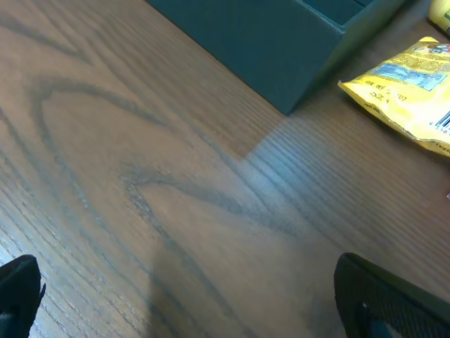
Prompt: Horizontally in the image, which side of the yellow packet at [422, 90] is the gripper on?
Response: left

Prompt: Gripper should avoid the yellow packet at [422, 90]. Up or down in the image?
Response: down

